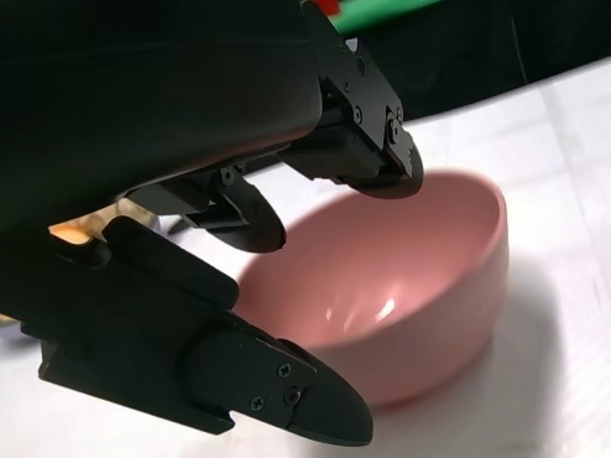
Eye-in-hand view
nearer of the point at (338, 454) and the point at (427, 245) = point at (338, 454)
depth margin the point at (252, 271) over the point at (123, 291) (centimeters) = 16.4
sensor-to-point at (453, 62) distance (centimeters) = 62.7
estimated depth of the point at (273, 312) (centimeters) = 25.0
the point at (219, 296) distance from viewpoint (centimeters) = 10.8
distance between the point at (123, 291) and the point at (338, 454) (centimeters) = 15.7
